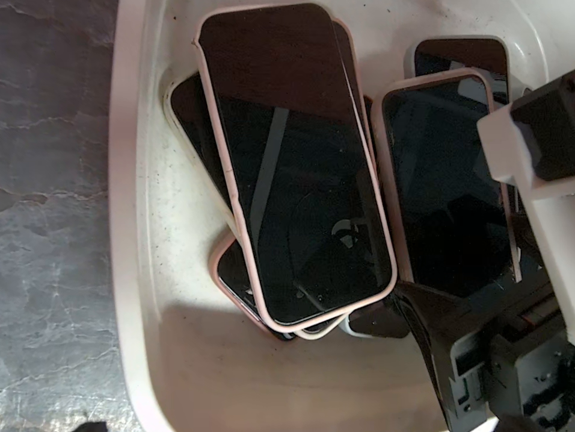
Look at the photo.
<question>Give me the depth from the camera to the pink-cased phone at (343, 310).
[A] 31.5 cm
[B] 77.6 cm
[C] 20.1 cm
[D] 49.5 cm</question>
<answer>C</answer>
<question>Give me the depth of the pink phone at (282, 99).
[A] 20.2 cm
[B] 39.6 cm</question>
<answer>A</answer>
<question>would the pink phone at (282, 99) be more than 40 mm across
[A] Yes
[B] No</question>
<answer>A</answer>
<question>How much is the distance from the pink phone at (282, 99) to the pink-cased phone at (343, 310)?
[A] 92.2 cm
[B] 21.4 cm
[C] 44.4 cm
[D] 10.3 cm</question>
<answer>D</answer>
